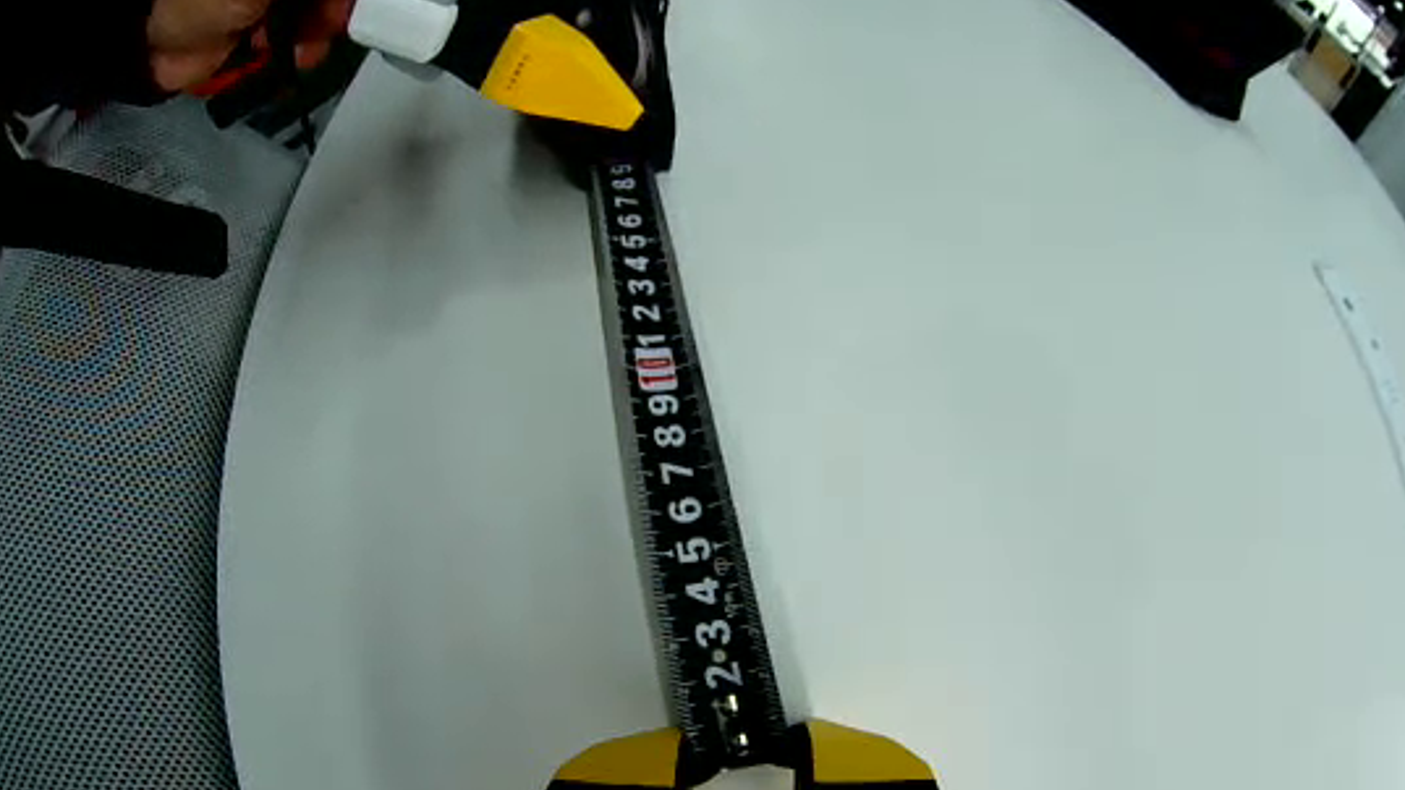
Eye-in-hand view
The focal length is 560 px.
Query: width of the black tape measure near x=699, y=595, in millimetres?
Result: I'd say 20 millimetres.
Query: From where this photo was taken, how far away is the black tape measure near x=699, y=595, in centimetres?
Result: Somewhere near 11.6 centimetres.
